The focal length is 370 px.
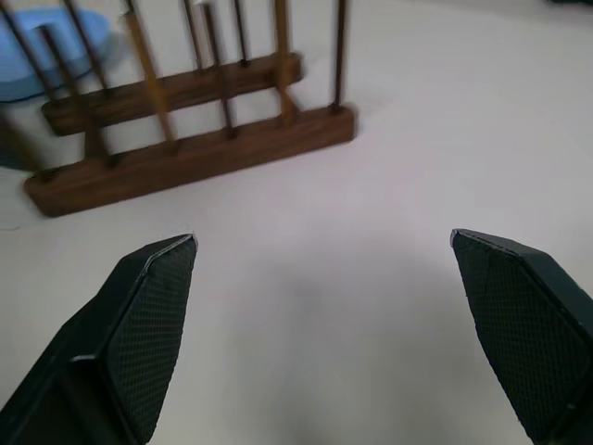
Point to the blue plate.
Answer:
(38, 45)

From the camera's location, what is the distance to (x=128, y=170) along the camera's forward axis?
223 millimetres

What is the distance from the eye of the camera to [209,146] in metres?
0.234

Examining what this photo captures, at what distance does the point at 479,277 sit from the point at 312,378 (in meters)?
0.088

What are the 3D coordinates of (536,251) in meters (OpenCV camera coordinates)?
(0.051, 0.006, 0.076)

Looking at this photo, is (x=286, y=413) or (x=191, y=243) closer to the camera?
(x=191, y=243)

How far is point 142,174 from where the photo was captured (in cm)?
22.7

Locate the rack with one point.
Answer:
(185, 158)

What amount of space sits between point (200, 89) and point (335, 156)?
0.139m

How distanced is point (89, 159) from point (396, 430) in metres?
0.223

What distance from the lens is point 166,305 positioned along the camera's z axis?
3.14 inches

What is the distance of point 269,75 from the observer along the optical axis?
31.6 cm

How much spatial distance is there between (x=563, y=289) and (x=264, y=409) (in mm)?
114

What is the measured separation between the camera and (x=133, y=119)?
30.7cm

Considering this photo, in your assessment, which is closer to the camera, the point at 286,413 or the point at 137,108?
the point at 286,413

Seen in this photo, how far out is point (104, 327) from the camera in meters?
0.060

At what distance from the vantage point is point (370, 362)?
14.7 centimetres

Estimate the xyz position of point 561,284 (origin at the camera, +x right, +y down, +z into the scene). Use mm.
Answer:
(50, 11, 67)

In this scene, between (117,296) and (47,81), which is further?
(47,81)
